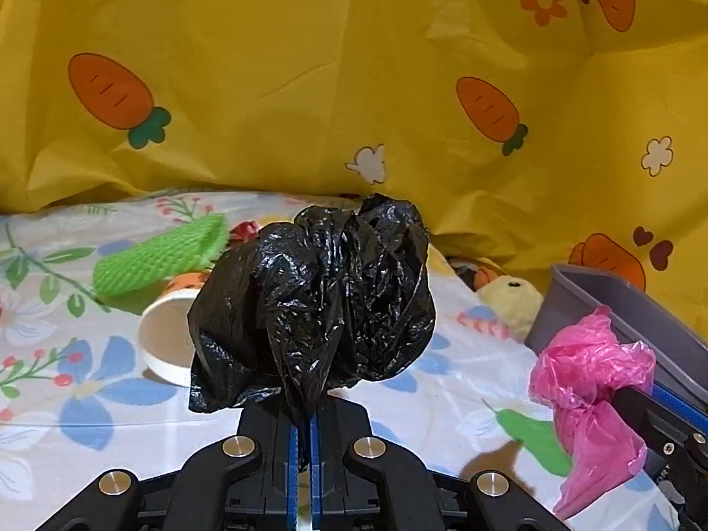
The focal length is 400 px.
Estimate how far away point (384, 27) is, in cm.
41.7
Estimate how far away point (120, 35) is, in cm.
38.9
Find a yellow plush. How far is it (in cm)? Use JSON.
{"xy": [507, 292], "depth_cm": 50.0}
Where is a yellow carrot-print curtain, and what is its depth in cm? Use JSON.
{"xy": [309, 56], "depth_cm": 39.0}
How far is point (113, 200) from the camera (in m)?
0.48
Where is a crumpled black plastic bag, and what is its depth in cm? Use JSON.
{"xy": [316, 308], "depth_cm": 10.2}
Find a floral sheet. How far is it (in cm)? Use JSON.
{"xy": [4, 432], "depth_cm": 18.2}
